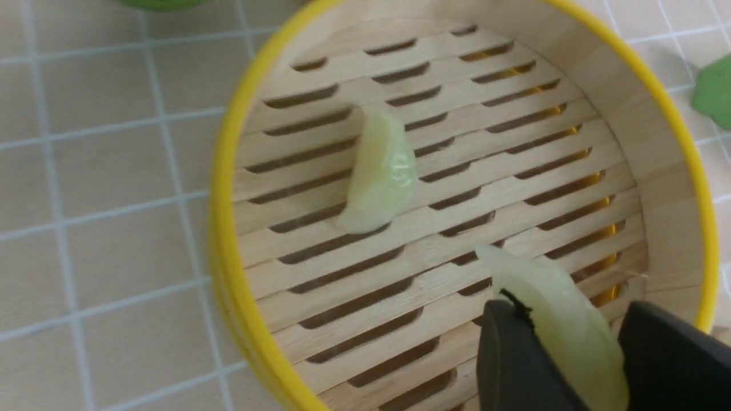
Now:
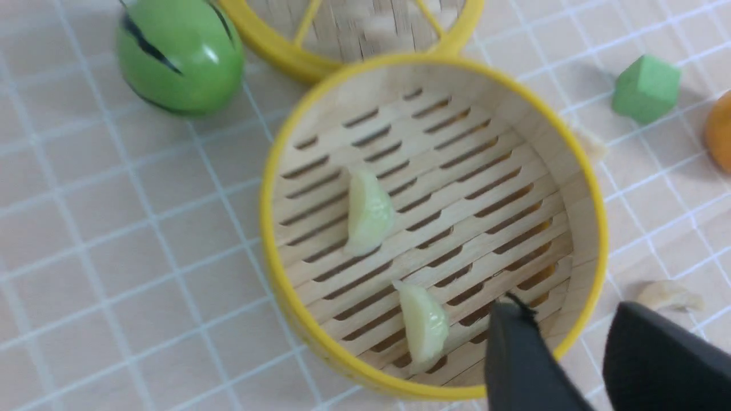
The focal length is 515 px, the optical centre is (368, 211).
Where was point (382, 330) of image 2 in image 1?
[379, 347]
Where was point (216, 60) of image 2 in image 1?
out of view
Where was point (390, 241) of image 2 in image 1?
[404, 219]
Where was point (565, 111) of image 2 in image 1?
hidden
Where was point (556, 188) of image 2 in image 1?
[634, 182]
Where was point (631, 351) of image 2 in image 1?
on the gripper
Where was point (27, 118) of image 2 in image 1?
out of view
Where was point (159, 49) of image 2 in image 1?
out of view
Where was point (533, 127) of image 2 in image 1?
[622, 94]
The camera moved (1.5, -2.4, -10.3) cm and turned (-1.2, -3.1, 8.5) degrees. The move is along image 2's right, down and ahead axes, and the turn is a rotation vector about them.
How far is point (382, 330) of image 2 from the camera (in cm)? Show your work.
Same point in image 1: (379, 347)
Lens distortion: small
Without the rotation = (379, 347) rotated by (1.2, 3.1, -8.5) degrees = (426, 331)
Parallax in x = 426 - 382 = 44 px
Pixels from centre = 426 - 368 = 58 px
Depth = (focal length · move right - pixels from centre · move ahead) / parallax = (515 · 1.5 - 58 · (-10.3)) / 44 = (772.5 - (-597.4)) / 44 = 1369.9 / 44 = 31.1 cm
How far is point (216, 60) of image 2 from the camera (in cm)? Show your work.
Same point in image 1: out of view, so can't triangulate
Depth by eye ≈ 29.3 cm
